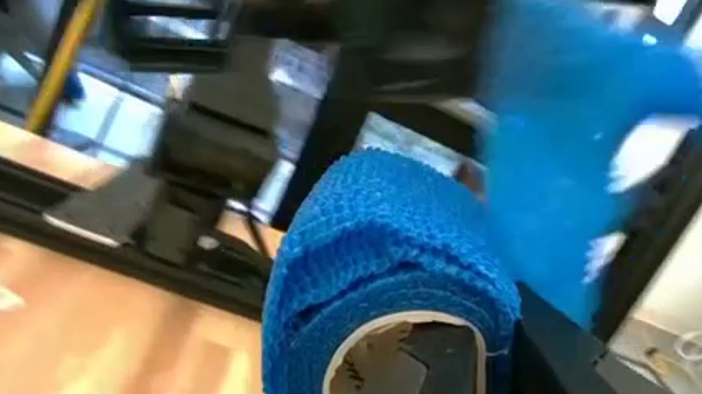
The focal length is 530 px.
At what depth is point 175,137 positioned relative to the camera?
389 mm

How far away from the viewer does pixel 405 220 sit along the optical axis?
3.50 inches

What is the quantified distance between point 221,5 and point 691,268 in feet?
10.557

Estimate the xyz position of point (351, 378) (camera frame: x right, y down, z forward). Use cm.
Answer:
(0.0, 3.0, 8.7)

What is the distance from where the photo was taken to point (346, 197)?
0.098m

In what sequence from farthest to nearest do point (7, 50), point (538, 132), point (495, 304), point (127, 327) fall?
point (7, 50), point (127, 327), point (538, 132), point (495, 304)

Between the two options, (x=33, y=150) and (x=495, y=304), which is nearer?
(x=495, y=304)

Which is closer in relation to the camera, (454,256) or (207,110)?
(454,256)

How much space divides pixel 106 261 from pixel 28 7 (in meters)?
2.027

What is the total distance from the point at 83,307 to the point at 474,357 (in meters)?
0.370

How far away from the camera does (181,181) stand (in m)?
0.422

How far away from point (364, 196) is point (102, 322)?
334 millimetres

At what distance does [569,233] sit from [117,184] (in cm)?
47.5

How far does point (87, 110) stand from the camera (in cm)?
244.2

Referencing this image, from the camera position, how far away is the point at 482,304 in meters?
0.081

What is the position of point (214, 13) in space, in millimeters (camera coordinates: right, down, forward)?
(-38, -52, 158)

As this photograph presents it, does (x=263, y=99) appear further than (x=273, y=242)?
No

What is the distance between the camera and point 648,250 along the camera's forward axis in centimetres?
41.8

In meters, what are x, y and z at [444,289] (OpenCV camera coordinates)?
(0.015, 0.014, 0.081)

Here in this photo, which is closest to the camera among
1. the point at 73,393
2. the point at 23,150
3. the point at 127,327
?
the point at 73,393

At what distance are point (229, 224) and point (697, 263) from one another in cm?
298.0

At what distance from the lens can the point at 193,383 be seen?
0.356 meters

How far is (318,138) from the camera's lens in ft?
2.608
